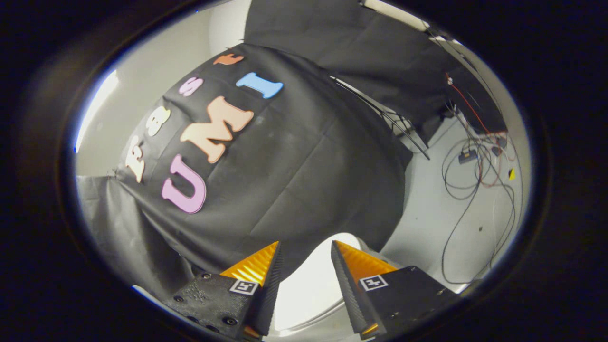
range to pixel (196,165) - 66.8 cm
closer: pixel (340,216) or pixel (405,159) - Pixel (340,216)
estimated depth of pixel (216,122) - 67.5 cm
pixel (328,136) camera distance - 69.4 cm
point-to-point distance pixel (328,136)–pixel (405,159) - 54.4 cm
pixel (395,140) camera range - 81.9 cm
